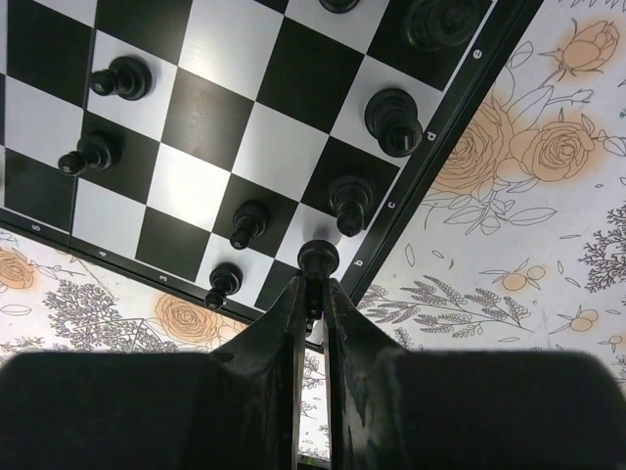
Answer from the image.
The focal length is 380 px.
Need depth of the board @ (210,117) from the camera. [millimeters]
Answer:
153 millimeters or so.
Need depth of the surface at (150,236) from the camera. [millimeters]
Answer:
182 millimeters or so.
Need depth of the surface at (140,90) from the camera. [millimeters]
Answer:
144 millimeters or so.
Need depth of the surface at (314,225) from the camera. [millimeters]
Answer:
171 millimeters or so.
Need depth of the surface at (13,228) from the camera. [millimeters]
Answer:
186 millimeters or so.
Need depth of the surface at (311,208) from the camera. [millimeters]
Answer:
167 millimeters or so.
